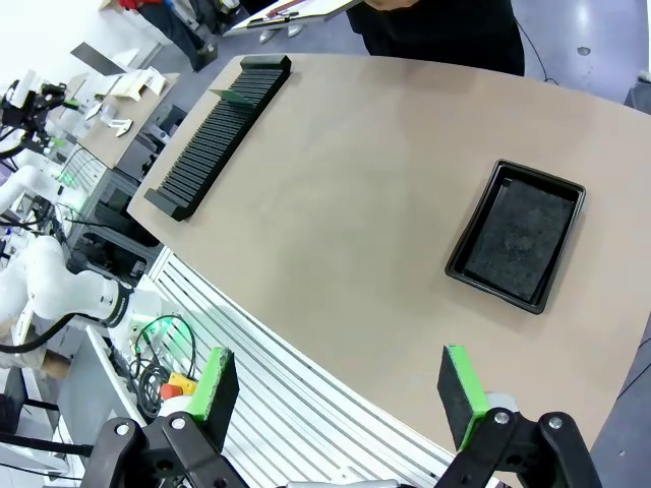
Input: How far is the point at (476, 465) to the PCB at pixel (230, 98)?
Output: My estimate is 95.1 centimeters.
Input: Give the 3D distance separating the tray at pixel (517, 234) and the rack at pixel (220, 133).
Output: I'd say 70.4 centimeters.
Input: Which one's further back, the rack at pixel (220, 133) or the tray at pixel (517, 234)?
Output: It would be the rack.
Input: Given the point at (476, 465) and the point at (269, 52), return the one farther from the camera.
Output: The point at (269, 52) is farther.
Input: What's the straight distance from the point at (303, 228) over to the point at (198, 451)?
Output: roughly 56.2 centimeters
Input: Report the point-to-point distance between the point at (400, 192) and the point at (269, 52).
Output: Around 270.8 centimeters.
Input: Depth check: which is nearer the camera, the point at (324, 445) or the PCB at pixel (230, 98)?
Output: Closer: the point at (324, 445)
